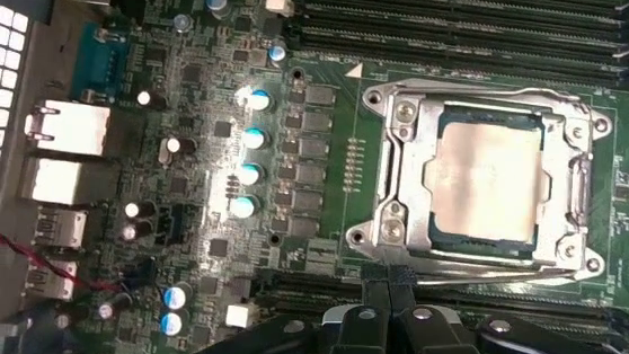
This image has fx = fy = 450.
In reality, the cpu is 1.8 inches wide.
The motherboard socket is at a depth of 7.0 inches.
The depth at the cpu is 6.8 inches.
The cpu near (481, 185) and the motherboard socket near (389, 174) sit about 1.4 inches from each other.
